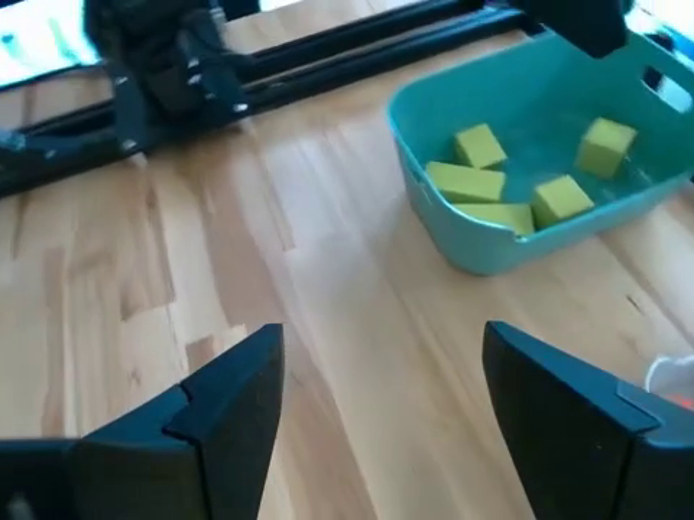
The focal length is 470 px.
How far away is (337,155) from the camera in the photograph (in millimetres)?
432

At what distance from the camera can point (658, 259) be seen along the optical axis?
1.120 ft

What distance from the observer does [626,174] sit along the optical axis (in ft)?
1.219

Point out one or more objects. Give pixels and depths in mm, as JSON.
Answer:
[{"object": "green bin", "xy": [480, 257], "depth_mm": 312}]

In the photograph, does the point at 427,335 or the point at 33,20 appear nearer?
the point at 427,335

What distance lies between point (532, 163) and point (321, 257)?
195mm

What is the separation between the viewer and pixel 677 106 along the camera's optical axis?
0.351 m

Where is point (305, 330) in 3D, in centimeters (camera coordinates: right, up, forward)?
(-2.9, -5.0, 33.7)

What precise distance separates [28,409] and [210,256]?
0.547ft

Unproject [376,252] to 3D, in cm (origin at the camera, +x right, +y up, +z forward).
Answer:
(2.3, 0.6, 36.7)

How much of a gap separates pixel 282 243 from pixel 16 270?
0.233m

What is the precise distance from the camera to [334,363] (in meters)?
0.320

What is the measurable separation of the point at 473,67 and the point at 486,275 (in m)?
0.158

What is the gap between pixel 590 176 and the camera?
377 mm

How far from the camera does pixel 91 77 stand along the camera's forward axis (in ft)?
1.801

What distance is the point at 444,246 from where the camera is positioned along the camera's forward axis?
1.103 ft

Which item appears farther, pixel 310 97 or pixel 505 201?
pixel 310 97

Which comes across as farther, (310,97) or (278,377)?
(310,97)
